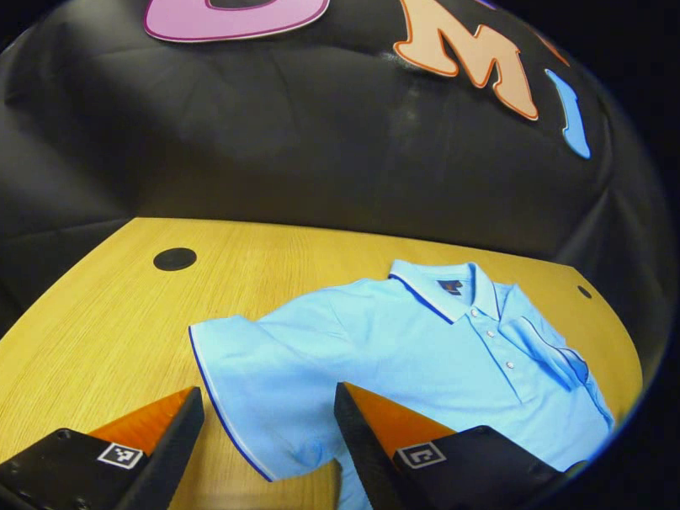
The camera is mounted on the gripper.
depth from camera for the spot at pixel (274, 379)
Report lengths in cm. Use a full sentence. From the viewpoint of this photo, the spot at pixel (274, 379) is 16.2 cm away.
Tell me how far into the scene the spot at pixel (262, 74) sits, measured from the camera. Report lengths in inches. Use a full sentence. The estimated depth of the spot at pixel (262, 74) from the camera is 10.7 in.
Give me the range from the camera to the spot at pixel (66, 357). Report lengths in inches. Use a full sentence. The range from the camera to the spot at pixel (66, 357) is 4.4 in.
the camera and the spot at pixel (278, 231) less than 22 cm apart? No.
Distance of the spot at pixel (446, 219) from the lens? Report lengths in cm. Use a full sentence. The distance between the lens and the spot at pixel (446, 219) is 45.1 cm.
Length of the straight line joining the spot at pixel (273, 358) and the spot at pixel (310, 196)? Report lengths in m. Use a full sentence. Between the spot at pixel (273, 358) and the spot at pixel (310, 196), the distance is 0.282 m.
